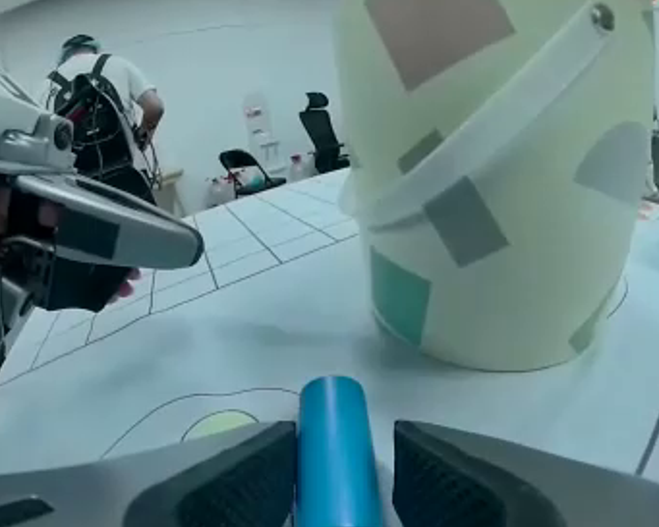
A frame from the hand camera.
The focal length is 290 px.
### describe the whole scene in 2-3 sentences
Two dark gripper pads sit either side of a blue cylinder over a white surface marked with black lines, with a large pale bucket covered in coloured patches on the right. Another grey and black gripper-like device comes in from the left. In the background, a person wearing a black backpack faces away, and there are a couple of black chairs near a plain wall.

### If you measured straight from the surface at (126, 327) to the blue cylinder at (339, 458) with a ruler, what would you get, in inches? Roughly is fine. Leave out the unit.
10

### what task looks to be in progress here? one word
Grasping

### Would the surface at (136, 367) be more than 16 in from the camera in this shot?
no

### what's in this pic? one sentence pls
A close-up from a gripper with a blue cylinder between its jaws, in front of a pale bucket with coloured patches on a white surface.

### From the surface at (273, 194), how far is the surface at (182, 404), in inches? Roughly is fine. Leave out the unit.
20

